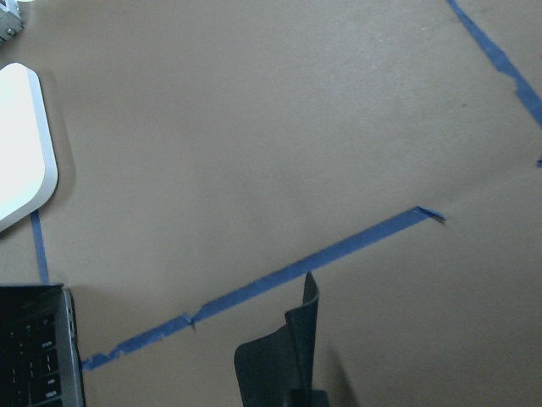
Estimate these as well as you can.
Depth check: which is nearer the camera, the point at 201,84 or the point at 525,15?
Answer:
the point at 525,15
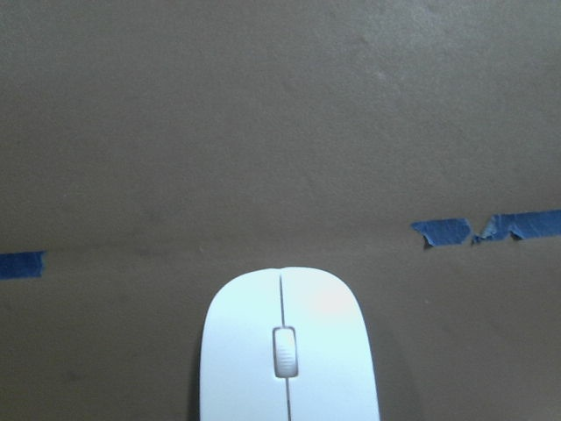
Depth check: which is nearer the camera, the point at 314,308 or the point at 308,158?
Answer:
the point at 314,308
